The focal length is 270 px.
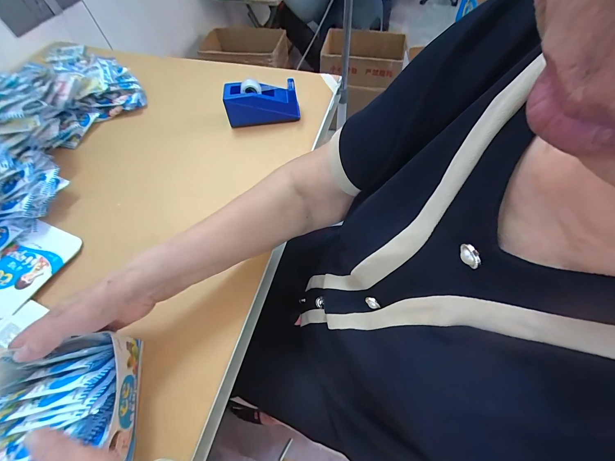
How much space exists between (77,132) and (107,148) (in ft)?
0.244

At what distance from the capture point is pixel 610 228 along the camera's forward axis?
12.7 centimetres

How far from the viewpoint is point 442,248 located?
0.197m

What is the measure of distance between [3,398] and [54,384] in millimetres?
51

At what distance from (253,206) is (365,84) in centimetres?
122.3

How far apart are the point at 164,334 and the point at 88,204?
0.979ft

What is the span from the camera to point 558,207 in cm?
14.5

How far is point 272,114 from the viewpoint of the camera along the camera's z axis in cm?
57.1

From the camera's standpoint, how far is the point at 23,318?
0.381 metres

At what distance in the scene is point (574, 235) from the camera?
0.463ft

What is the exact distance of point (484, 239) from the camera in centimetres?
17.3

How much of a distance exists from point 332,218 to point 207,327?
0.232 meters

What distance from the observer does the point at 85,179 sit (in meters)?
0.537

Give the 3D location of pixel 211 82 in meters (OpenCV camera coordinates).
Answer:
(-0.272, -0.421, 0.776)

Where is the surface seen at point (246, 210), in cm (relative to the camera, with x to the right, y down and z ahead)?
(-7.4, -2.4, 32.9)

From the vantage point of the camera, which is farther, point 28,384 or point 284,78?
point 284,78

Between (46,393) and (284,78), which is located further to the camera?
(284,78)

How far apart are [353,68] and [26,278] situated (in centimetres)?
128.8

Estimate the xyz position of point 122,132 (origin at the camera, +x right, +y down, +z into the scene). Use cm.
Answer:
(-41.2, -21.9, 60.9)

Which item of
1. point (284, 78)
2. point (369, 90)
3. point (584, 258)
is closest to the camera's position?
point (584, 258)

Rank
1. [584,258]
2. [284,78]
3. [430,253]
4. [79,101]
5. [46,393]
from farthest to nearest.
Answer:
[284,78], [79,101], [46,393], [430,253], [584,258]

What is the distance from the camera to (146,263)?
29.9 cm

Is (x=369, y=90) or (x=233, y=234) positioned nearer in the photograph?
(x=233, y=234)
